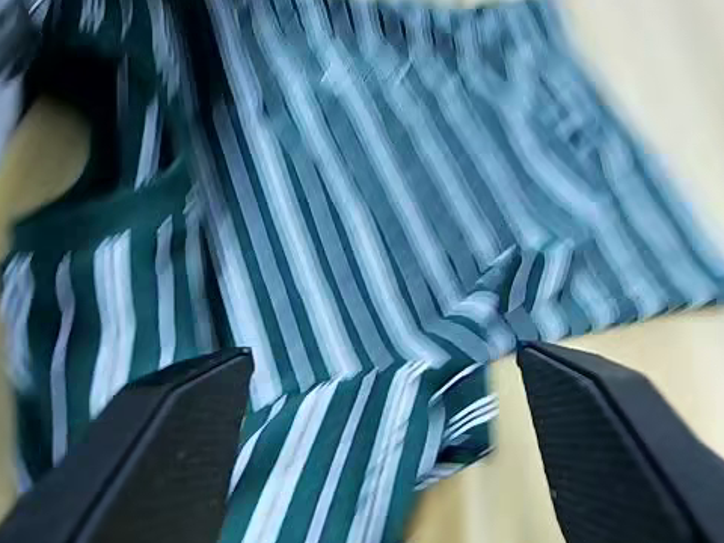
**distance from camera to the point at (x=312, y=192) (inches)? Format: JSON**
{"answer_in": 10.1}

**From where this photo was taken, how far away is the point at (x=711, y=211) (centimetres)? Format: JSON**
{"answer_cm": 25.4}

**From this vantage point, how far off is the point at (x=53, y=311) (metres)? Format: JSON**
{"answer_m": 0.205}

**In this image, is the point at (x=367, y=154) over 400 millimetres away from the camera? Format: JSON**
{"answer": false}

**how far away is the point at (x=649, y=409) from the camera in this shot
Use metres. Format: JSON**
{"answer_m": 0.060}

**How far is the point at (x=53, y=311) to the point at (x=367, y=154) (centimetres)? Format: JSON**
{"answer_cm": 17.3}

